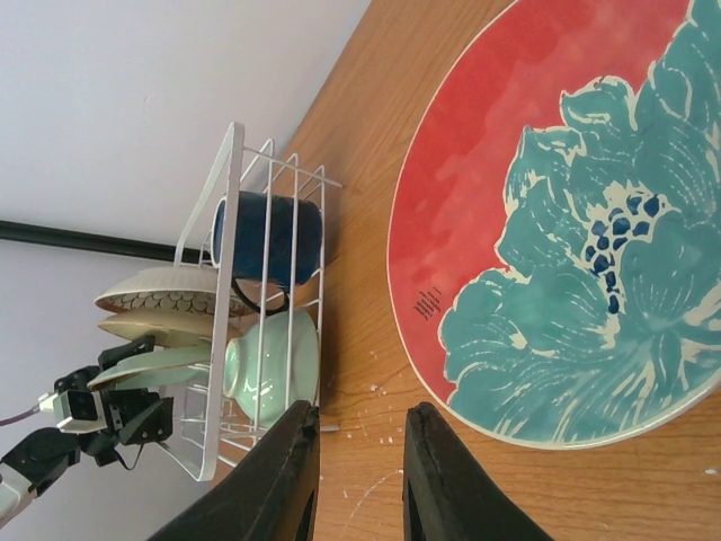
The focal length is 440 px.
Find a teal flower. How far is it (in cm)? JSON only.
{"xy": [581, 344], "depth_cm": 18.2}
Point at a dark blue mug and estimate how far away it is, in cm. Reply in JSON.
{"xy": [251, 203], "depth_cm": 40.1}
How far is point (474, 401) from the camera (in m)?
0.216
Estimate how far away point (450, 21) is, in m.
0.322
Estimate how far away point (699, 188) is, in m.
0.150
